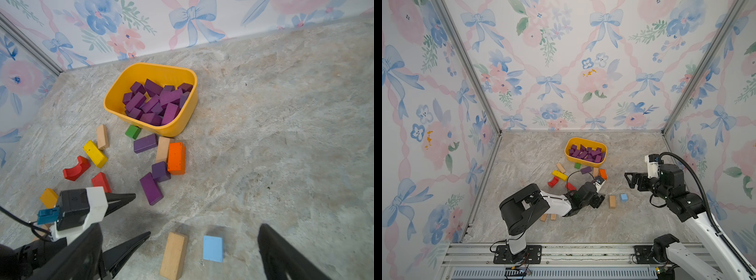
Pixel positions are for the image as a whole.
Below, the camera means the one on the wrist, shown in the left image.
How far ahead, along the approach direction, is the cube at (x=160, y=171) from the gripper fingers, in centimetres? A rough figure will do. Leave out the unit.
23

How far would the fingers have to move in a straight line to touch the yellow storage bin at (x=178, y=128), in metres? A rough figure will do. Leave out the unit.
0.29

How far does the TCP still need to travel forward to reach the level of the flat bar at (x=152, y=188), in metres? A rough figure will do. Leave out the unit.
0.21

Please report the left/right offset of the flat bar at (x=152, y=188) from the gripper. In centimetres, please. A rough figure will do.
left by 7

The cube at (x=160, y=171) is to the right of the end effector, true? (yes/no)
no

